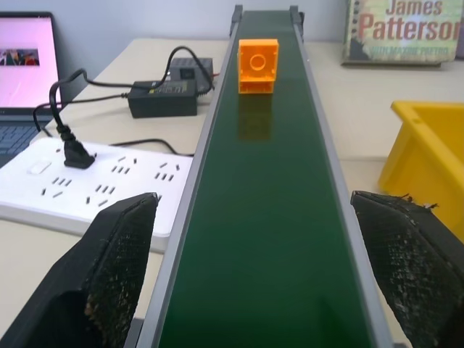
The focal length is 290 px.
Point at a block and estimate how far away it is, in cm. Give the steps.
Position in the image: (259, 65)
Opposite edges: (258, 39), (258, 93)
Size in pixels = 93 - 39 = 54 px
Actual size ≈ 4.7 cm
Distance from the camera = focal length · actual size / size in pixels = 290 · 4.7 / 54 = 25.2 cm
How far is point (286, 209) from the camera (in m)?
0.156
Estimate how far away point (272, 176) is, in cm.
17.6
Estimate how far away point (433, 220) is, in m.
0.070
